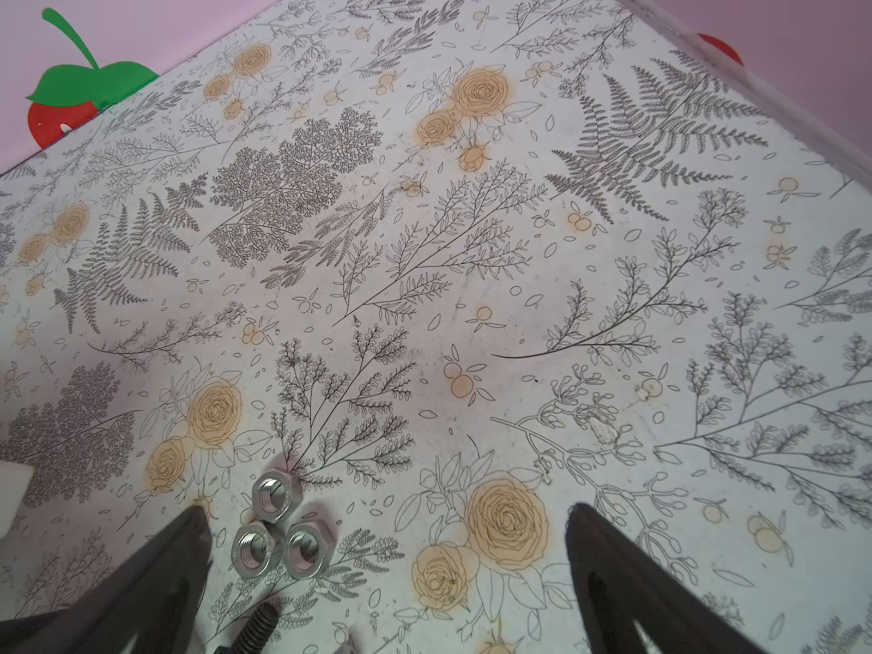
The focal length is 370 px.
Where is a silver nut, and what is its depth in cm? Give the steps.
Position in the image: (309, 546)
Edges: (281, 555), (336, 543)
Apparent size = √((336 − 281)² + (555 − 543)²) = 56 px
True size ≈ 2.9 cm
Depth = focal length × true size / apparent size = 370 × 2.9 / 56 = 19.2 cm
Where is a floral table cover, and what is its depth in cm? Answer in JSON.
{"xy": [440, 257], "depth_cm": 23.8}
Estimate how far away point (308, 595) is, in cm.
19.3
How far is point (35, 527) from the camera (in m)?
0.242
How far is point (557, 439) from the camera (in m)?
0.190
